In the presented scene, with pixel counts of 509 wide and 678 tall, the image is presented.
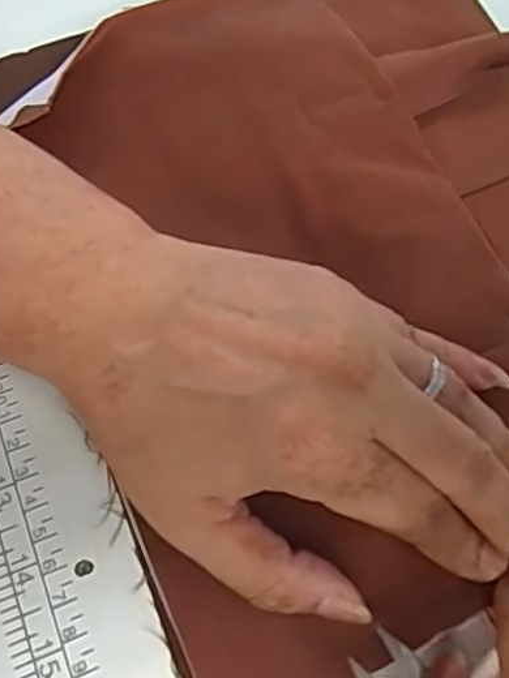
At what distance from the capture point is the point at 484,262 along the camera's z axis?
0.911 feet

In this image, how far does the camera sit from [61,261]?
20.3 centimetres

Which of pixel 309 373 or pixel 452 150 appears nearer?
pixel 309 373

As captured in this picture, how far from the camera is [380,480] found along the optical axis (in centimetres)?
20.3

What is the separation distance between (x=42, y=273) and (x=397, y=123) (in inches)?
6.36

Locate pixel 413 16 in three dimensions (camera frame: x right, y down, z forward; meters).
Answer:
(0.069, -0.144, 0.321)

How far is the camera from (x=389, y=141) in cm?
28.6

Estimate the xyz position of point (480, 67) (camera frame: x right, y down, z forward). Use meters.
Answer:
(0.092, -0.113, 0.306)

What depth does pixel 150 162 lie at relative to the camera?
0.920 ft

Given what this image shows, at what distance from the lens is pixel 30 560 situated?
0.741 feet

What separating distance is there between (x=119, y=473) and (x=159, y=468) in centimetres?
1.5

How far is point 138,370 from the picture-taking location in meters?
0.206

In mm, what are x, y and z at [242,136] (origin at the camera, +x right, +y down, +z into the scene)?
(-5, -81, 283)

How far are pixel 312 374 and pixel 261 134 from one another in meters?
0.125

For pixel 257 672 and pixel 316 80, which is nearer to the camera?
pixel 257 672

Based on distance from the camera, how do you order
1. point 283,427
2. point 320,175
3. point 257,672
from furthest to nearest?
point 320,175 → point 257,672 → point 283,427

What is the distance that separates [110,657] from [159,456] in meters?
0.064

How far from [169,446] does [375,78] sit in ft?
0.587

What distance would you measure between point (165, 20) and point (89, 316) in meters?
0.155

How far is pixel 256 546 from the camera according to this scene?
0.216 metres

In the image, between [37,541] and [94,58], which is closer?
[37,541]

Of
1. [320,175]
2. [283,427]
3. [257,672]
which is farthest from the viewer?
[320,175]

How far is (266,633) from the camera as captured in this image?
0.229 metres
